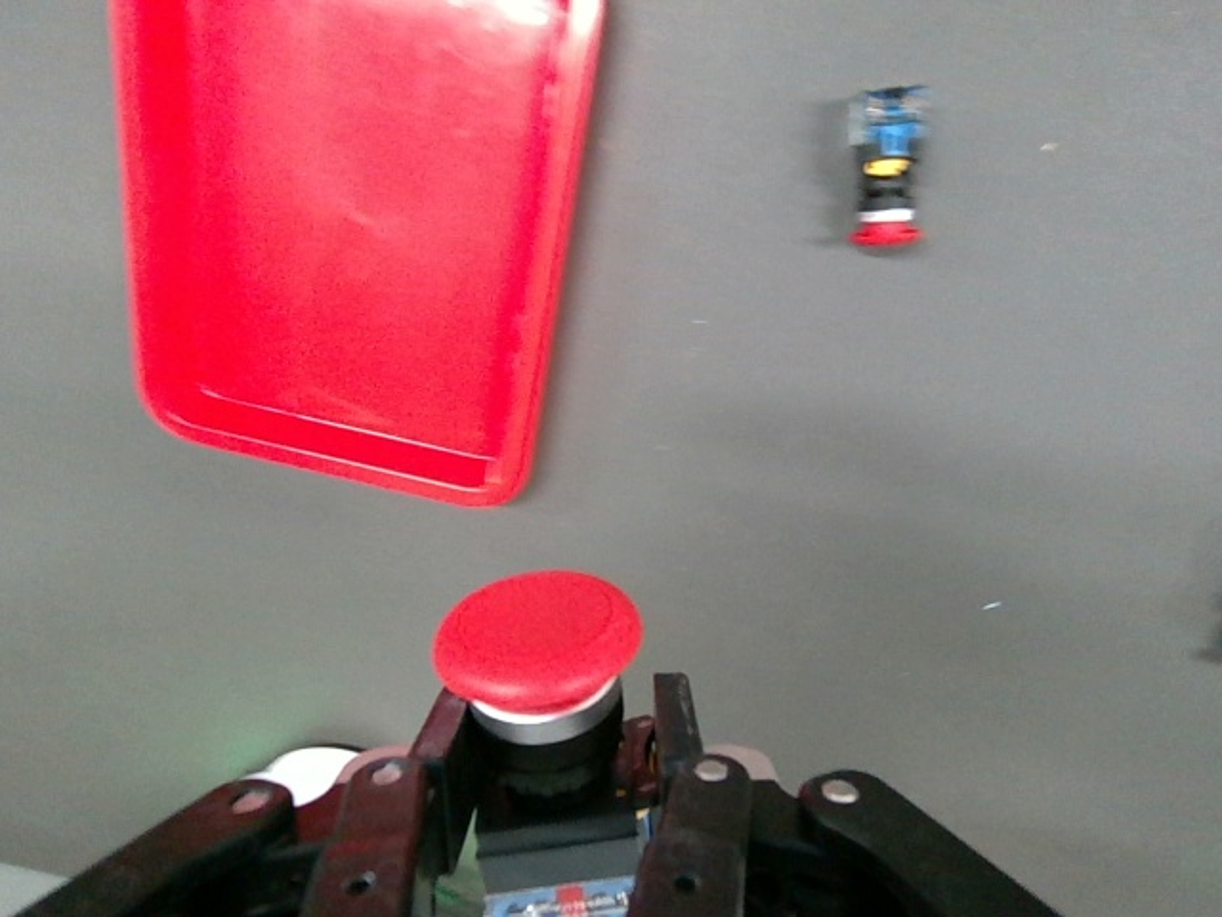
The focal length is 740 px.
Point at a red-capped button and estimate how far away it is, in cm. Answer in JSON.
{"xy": [531, 644], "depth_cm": 13.6}
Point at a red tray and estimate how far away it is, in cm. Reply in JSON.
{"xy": [350, 170], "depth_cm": 44.3}
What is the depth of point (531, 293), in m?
0.43
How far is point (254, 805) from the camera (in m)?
0.11
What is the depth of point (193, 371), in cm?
49.9
